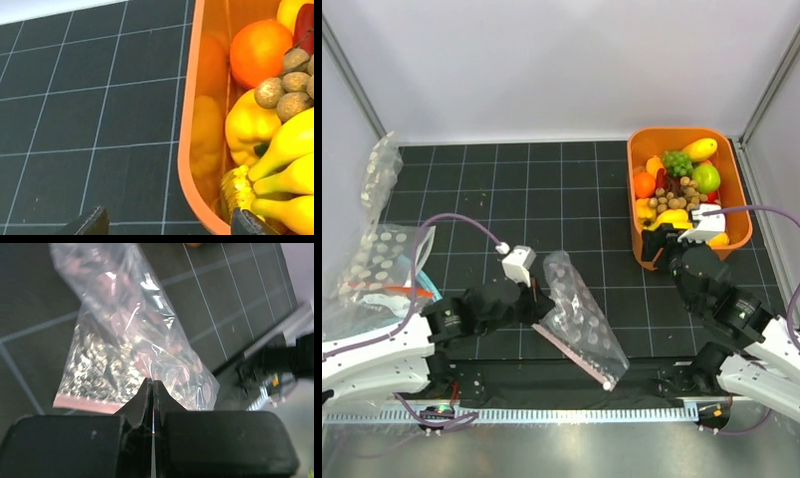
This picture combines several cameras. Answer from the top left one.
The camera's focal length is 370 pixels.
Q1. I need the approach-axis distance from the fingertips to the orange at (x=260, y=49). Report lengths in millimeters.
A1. 258 millimeters

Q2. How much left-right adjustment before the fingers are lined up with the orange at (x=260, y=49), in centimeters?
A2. right: 8.9 centimeters

